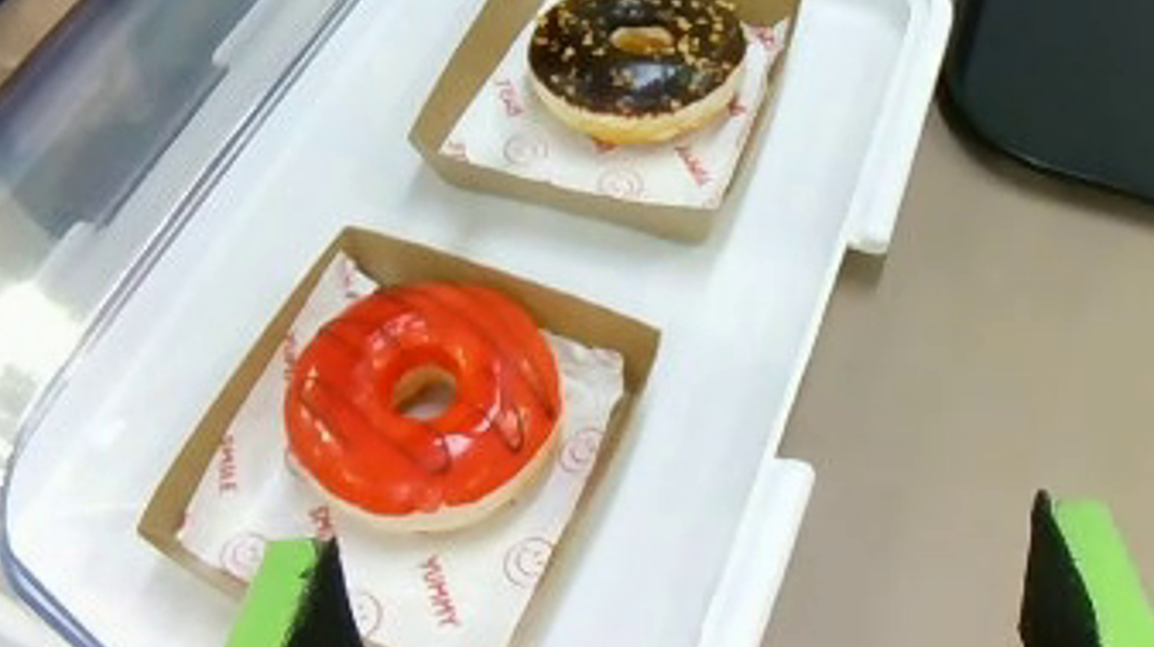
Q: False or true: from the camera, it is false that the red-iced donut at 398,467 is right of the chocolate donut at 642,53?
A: True
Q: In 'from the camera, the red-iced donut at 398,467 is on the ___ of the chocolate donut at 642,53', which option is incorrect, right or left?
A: Right
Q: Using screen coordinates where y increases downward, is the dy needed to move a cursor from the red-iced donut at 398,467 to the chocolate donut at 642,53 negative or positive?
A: Negative
